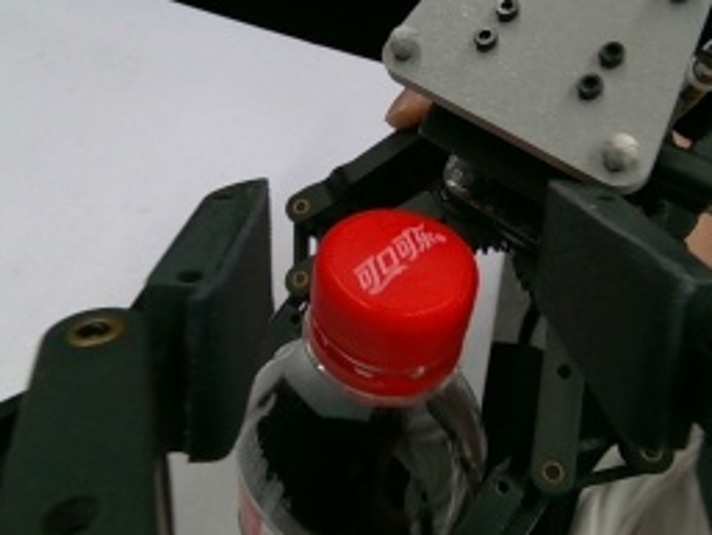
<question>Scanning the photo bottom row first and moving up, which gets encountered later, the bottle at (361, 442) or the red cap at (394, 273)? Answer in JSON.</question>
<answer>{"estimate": "the red cap"}</answer>
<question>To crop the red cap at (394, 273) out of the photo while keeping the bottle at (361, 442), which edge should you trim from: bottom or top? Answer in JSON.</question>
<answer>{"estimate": "top"}</answer>
